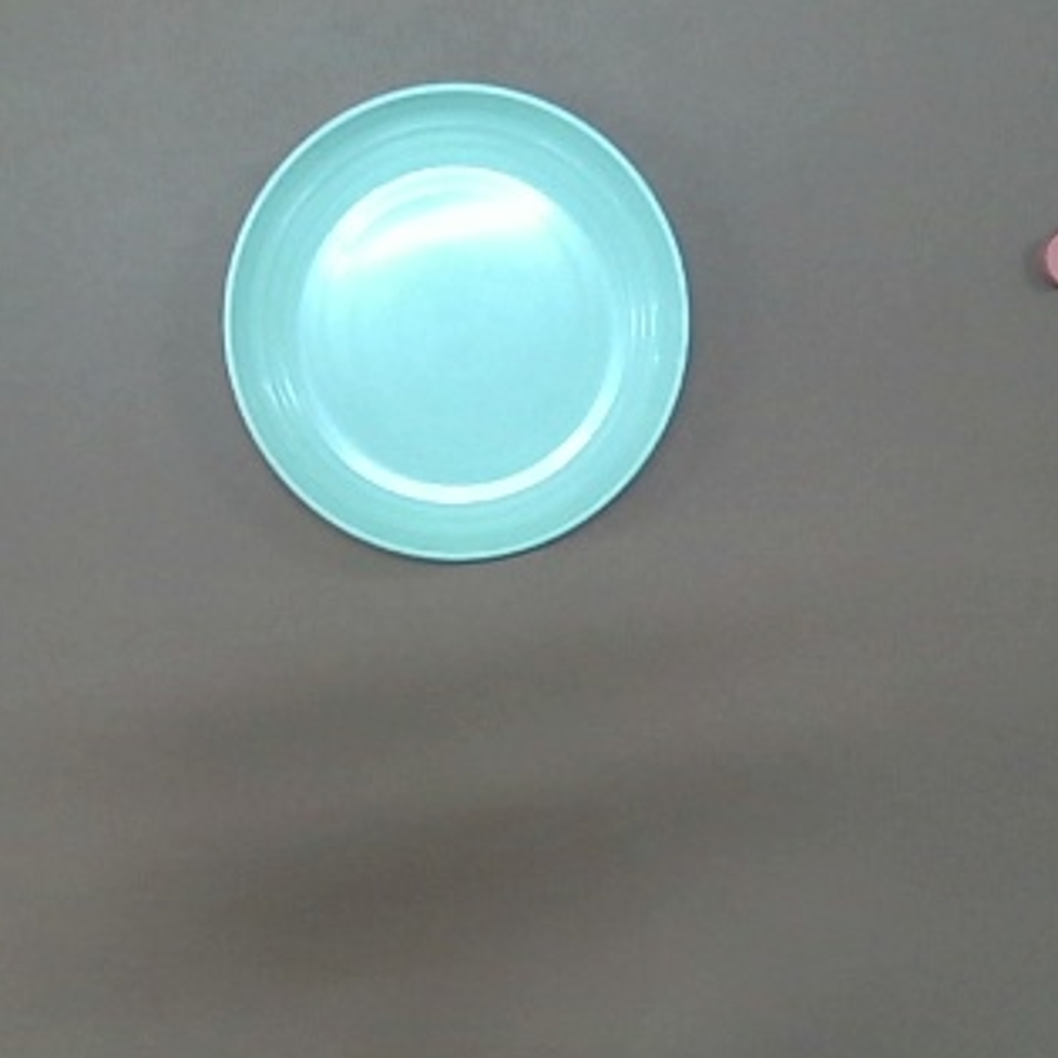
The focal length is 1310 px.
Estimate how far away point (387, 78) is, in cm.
55.5
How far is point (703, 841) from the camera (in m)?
0.633
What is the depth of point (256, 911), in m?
0.638
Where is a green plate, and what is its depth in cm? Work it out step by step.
Position in the image: (451, 287)
Edge pixels: (456, 85), (456, 559)
Span in pixels = 559 - 85 = 474 px
Real span ≈ 19.8 cm
Depth = focal length · real span / span in pixels = 1310 · 19.8 / 474 = 54.7 cm
